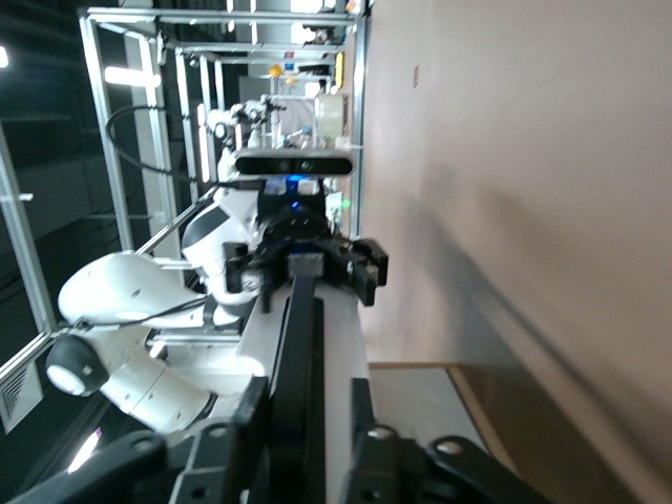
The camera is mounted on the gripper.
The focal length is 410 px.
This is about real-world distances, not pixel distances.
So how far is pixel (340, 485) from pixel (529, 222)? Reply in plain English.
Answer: Measured point to point, pixel (340, 485) and pixel (529, 222) are 8 in apart.
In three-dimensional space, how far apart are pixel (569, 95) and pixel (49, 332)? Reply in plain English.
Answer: Between pixel (569, 95) and pixel (49, 332), the distance is 71 in.
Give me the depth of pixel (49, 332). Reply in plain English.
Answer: The z-distance from the camera to pixel (49, 332) is 60 in.
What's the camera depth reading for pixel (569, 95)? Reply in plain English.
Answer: As far as I can tell, pixel (569, 95) is 9 in from the camera.
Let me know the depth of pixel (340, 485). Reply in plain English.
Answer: From the lens, pixel (340, 485) is about 6 in away.
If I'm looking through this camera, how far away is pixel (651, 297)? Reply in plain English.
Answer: Relative to the camera, pixel (651, 297) sits at a depth of 6 in.
